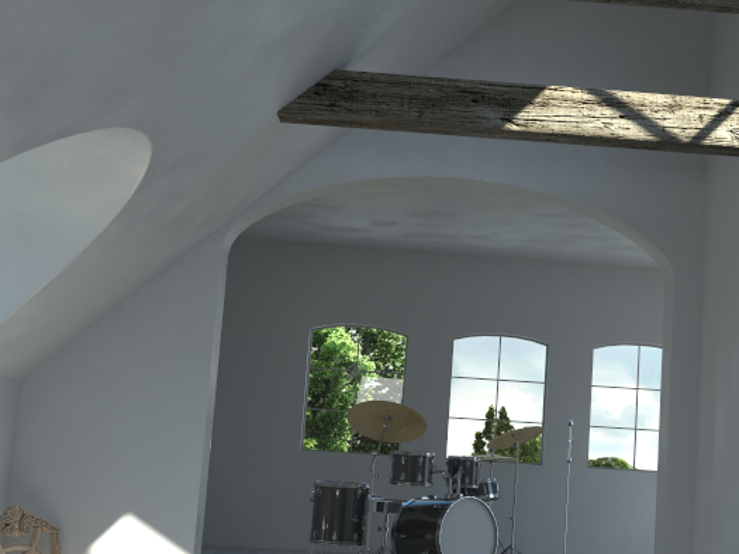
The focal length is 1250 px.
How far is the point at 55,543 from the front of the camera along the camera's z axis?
22.5ft

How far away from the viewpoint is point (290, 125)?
6287 mm

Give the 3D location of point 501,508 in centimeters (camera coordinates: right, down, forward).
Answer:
(127, 223, 1196)

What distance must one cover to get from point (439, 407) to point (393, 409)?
266 cm

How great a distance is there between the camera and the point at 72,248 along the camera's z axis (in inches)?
228

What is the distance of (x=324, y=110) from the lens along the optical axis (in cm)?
593

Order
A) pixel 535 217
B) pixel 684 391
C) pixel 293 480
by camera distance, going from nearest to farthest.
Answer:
pixel 684 391, pixel 535 217, pixel 293 480

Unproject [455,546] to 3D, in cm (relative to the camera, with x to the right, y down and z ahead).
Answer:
(66, 207, 961)

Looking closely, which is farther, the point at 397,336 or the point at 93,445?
the point at 397,336

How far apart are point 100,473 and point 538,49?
3433mm

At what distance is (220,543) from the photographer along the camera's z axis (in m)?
12.0

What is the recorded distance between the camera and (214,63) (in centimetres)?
485

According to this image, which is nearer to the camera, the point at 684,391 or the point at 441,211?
the point at 684,391

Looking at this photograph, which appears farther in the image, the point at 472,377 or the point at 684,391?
the point at 472,377

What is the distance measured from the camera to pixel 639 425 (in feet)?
39.8

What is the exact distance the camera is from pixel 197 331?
23.2 feet

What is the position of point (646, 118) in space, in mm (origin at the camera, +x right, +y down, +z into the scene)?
(1326, -759, 5879)

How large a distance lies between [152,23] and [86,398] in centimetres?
336

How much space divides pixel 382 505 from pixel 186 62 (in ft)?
21.1

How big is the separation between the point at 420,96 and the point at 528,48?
5.09ft

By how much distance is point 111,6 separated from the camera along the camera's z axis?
12.6 feet

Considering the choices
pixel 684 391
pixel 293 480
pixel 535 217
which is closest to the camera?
pixel 684 391

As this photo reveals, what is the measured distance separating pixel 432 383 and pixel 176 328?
5.38 metres
